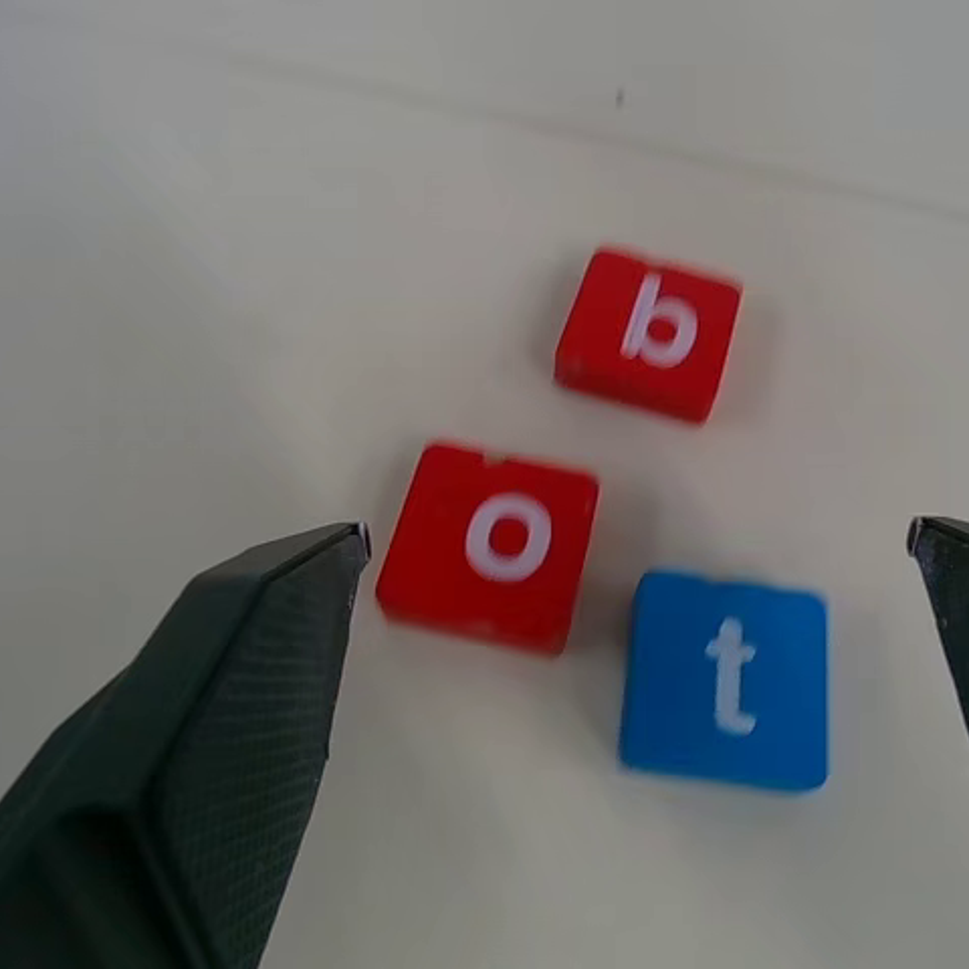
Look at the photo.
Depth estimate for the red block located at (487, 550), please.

It's roughly 5.2 in from the lens.

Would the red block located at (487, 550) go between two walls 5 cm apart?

yes

